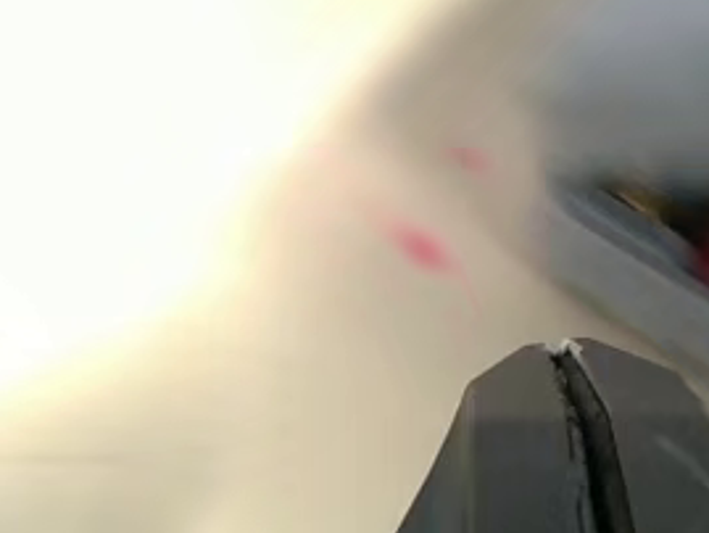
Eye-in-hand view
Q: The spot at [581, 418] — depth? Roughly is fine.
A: roughly 8 cm
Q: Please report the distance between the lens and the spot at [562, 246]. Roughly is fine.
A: roughly 19 cm
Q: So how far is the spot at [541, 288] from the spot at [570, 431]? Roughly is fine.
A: roughly 12 cm
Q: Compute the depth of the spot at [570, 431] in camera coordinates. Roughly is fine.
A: roughly 7 cm
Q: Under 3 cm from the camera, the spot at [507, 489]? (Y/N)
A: N
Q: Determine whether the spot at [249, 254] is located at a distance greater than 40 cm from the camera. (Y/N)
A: N
